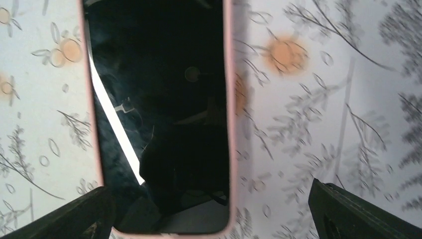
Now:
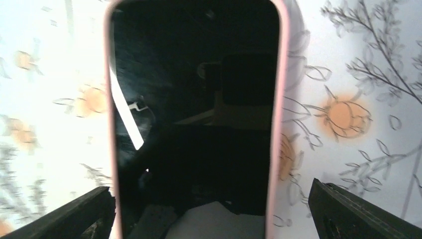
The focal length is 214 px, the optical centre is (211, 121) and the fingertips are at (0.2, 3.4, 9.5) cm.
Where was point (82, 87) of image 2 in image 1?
[58, 39]
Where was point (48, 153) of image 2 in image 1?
[26, 103]
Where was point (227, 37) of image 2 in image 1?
out of view
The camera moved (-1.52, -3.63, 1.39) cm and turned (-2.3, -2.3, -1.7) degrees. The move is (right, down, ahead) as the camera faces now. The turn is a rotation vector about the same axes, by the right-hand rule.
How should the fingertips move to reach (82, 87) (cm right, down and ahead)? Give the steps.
Match in image 1: (58, 39)
Lens distortion: small
Corrected for the turn = (58, 39) rotated by (2.3, 2.3, 1.7) degrees = (71, 27)
Shift in y = 27 − 87 = -60 px
Pixels from centre = 27 − 121 = -94 px
Depth = (focal length × move down − pixels from centre × move ahead) / shift = (214 × (-3.63) − (-94) × 1.39) / (-60) = (-776.82 − (-130.66)) / (-60) = -646.16 / (-60) = 10.8 cm
Right of the camera = (x − centre x) × depth / focal length = (82 − 211) × 10.8 / 214 = -6.5 cm
Down from the camera = (y − centre y) × depth / focal length = (87 − 121) × 10.8 / 214 = -1.7 cm
From the fingertips = (right, down, depth) − fingertips = (-6.5, -1.7, 10.8) − (0.2, 3.4, 9.5) = (-6.7, -5.1, 1.3) cm
Between the fingers? no
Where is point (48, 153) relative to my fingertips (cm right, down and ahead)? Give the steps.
Match in image 1: (26, 103)
Lens distortion: small
Corrected for the turn = (26, 103) rotated by (2.3, 2.3, 1.7) degrees = (40, 90)
Shift in y = 90 − 153 = -63 px
Pixels from centre = 90 − 121 = -31 px
Depth = (focal length × move down − pixels from centre × move ahead) / shift = (214 × (-3.63) − (-31) × 1.39) / (-63) = (-776.82 − (-43.09)) / (-63) = -733.73 / (-63) = 11.6 cm
Right of the camera = (x − centre x) × depth / focal length = (48 − 211) × 11.6 / 214 = -8.8 cm
Down from the camera = (y − centre y) × depth / focal length = (153 − 121) × 11.6 / 214 = 1.7 cm
From the fingertips = (right, down, depth) − fingertips = (-8.8, 1.7, 11.6) − (0.2, 3.4, 9.5) = (-9.0, -1.7, 2.1) cm
Between the fingers? no
